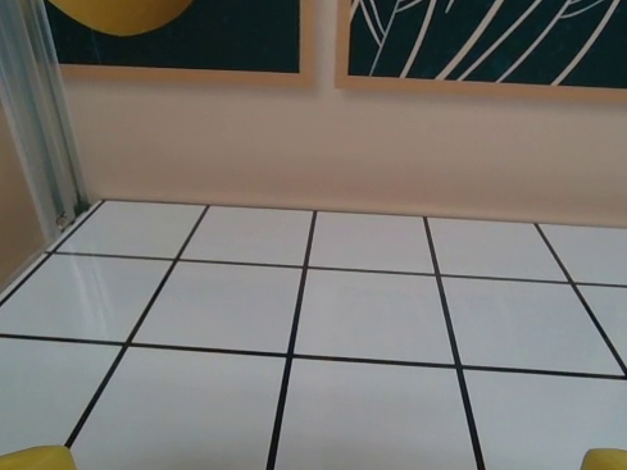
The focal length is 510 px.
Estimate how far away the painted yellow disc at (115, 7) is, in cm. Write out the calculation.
Real span ≈ 11.2 cm
Endpoints: (58, 7), (187, 7)
Span in the image = 187 - 58 = 129 px
Distance from the camera = focal length · real span / span in the image = 510 · 11.2 / 129 = 44.3 cm
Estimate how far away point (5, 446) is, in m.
0.24
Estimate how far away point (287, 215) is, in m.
0.46
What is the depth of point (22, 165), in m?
0.46
